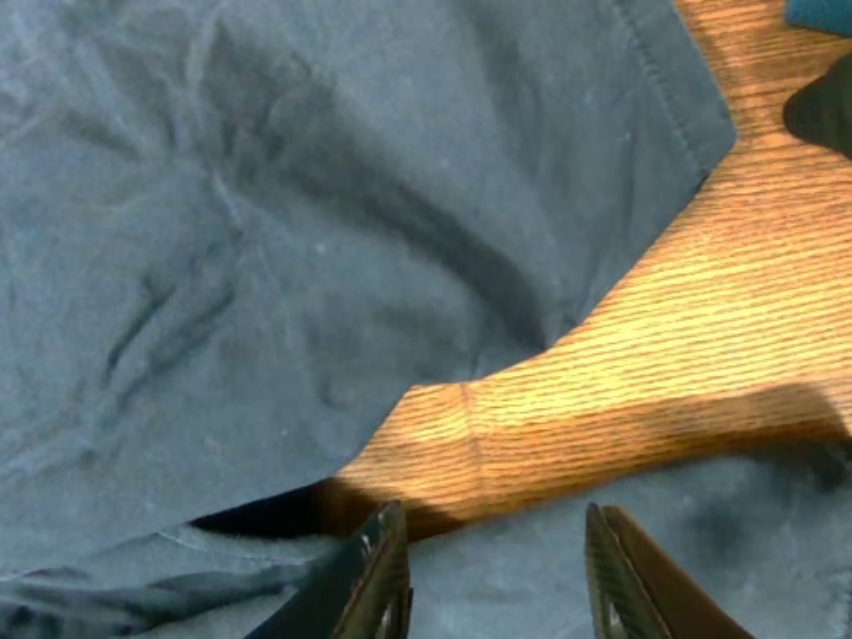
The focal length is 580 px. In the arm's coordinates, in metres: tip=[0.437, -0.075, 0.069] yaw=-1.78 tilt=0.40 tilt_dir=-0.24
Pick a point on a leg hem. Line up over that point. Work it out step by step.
Leg hem: pixel (836, 515)
Spot straight below the gripper: (508, 427)
Error right in the picture ≈ 0.091 m
Error up in the picture ≈ -0.021 m
Picture right, in the arm's axes = (cos(yaw), sin(yaw)) = (cos(-1.78), sin(-1.78)) = (-0.208, -0.978)
Picture up, in the arm's axes = (-sin(yaw), cos(yaw)) = (0.978, -0.208)
Move = error right × picture right + error up × picture up = 0.091 × (-0.208, -0.978) + (-0.021) × (0.978, -0.208) = (-0.039, -0.085) m
New position = tip + move = (0.437, -0.075) + (-0.039, -0.085) = (0.398, -0.160) m
Length of the move = √((-0.039)² + (-0.085)²) = 0.094 m
Lined up before moving (within 0.02 m)? 0.094 ≥ 0.02, so no
